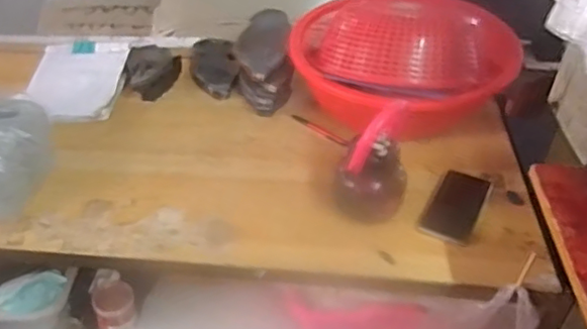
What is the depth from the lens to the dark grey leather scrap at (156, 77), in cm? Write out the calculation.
Edges: (124, 71), (180, 71)
Real span across the line of sight ≈ 12.0 cm
Span in pixels = 180 - 124 = 56 px
Focal length ≈ 610 px
Depth = focal length · real span / span in pixels = 610 · 12.0 / 56 = 130.7 cm
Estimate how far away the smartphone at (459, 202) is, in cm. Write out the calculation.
Edges: (467, 173), (442, 239)
Real span across the line of sight ≈ 11.4 cm
Span in pixels = √((467 - 442)² + (239 - 173)²) = 71 px
Depth = focal length · real span / span in pixels = 610 · 11.4 / 71 = 97.9 cm
